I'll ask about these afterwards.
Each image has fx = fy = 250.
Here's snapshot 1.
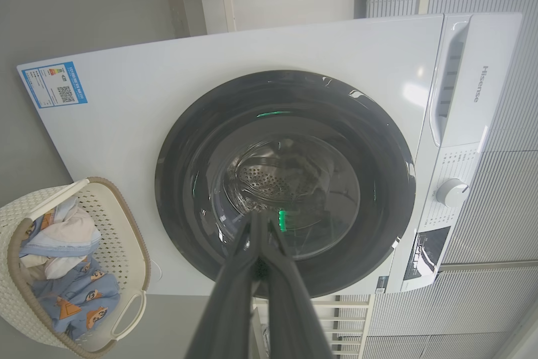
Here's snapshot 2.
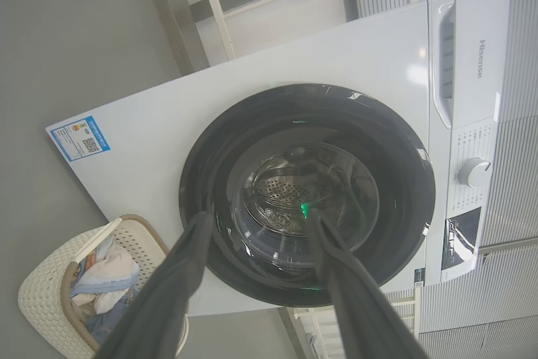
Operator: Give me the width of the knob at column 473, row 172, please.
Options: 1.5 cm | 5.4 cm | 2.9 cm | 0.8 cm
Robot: 5.4 cm
